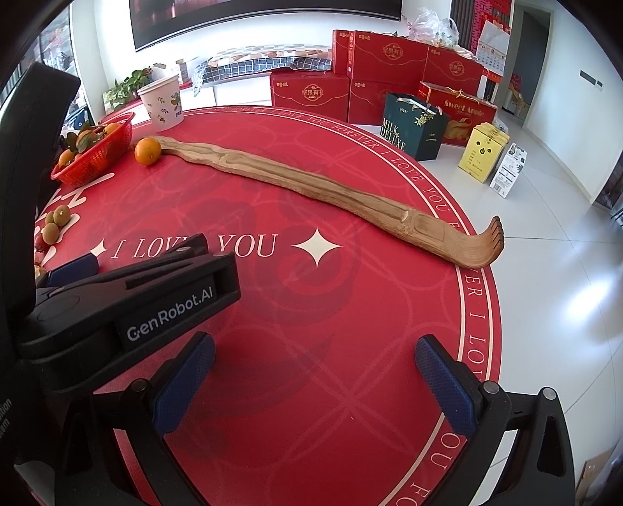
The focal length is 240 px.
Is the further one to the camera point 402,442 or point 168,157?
point 168,157

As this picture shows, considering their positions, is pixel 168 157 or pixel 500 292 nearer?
pixel 168 157

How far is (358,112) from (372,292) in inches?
50.52

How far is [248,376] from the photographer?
10.1 cm

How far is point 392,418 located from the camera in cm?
8.9

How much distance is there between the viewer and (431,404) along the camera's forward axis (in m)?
0.091

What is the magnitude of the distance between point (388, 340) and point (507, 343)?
2.141ft

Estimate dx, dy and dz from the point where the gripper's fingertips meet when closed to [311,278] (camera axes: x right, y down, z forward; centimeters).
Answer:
(-0.2, -3.0, 0.3)

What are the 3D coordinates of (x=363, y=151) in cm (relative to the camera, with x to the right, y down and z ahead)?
(4.8, -11.0, 21.0)

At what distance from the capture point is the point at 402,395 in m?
0.095

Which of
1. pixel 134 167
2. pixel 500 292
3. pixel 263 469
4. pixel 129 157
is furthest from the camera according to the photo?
pixel 500 292

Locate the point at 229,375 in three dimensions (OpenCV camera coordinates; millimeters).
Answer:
(-40, 52, 101)

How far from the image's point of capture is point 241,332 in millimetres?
114

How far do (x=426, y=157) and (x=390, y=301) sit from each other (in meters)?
1.089

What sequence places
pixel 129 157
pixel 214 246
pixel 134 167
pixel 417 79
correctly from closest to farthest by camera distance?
pixel 214 246 < pixel 134 167 < pixel 129 157 < pixel 417 79

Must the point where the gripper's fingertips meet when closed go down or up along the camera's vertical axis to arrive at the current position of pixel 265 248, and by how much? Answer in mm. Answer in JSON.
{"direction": "up", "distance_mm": 48}

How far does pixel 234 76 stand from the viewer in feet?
3.331

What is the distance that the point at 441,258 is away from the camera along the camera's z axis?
0.139m

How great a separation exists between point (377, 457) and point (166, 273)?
115 millimetres

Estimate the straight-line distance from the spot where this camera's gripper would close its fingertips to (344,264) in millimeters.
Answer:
42

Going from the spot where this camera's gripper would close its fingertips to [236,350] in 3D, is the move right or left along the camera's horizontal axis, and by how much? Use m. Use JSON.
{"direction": "left", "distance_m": 0.039}

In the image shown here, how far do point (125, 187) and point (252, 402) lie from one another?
0.255 m

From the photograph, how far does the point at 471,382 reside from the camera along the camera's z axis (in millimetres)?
66

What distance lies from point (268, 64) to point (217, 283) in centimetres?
147.5

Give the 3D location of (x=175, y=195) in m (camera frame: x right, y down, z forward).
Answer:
(-0.122, -0.063, 0.180)

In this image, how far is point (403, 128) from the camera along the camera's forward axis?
906 millimetres

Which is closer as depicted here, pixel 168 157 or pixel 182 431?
pixel 182 431
